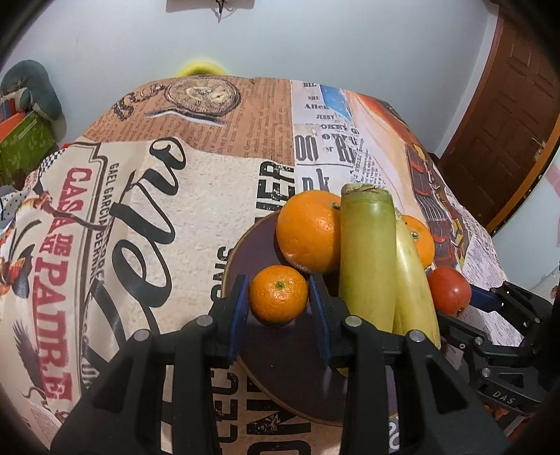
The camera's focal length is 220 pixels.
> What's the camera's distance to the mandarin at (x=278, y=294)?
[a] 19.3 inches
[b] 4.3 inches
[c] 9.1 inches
b
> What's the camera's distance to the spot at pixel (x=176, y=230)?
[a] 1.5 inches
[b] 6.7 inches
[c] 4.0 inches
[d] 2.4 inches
b
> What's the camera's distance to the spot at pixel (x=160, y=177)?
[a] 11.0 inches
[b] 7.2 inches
b
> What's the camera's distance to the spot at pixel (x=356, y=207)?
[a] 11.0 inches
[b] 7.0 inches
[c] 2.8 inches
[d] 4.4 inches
d
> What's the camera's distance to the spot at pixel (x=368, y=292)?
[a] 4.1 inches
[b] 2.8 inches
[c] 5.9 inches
a
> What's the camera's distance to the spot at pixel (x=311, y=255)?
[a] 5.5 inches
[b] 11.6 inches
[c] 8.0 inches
a
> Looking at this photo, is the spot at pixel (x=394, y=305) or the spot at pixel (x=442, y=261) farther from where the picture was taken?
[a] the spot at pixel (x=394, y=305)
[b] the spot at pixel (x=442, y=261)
b
